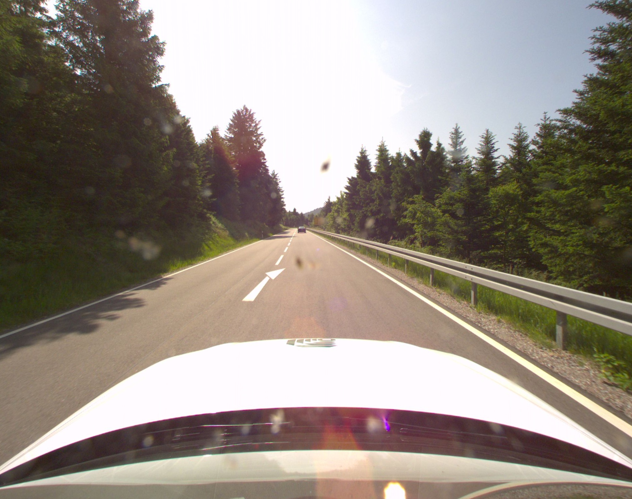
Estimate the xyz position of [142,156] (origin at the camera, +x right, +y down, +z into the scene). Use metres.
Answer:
(-8.02, -4.25, 13.34)

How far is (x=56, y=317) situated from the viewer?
5686mm

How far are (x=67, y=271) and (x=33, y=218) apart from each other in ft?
7.10

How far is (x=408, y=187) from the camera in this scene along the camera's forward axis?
3075 centimetres

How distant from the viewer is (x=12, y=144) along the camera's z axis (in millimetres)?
10165

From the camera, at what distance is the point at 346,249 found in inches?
783

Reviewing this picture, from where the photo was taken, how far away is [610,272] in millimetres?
9603

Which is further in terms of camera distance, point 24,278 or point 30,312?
point 24,278

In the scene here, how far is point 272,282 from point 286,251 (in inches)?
400

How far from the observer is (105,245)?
11709 millimetres

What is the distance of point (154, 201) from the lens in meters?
15.5

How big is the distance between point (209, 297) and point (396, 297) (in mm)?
4087

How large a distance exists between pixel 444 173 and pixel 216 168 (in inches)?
1158

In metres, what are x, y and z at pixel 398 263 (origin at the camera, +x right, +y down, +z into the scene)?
(2.95, 0.49, 11.07)

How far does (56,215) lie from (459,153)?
1112 inches

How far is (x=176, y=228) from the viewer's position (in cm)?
2001

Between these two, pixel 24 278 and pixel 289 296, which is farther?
pixel 24 278

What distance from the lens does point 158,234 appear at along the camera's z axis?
16747 mm

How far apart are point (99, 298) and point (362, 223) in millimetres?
33849

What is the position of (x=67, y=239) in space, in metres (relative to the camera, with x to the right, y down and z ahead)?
(-9.22, -0.39, 10.85)

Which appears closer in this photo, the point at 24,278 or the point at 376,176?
the point at 24,278

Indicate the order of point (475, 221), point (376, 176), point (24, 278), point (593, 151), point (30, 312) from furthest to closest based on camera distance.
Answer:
point (376, 176)
point (475, 221)
point (593, 151)
point (24, 278)
point (30, 312)

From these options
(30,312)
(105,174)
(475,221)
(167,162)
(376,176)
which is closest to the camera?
(30,312)
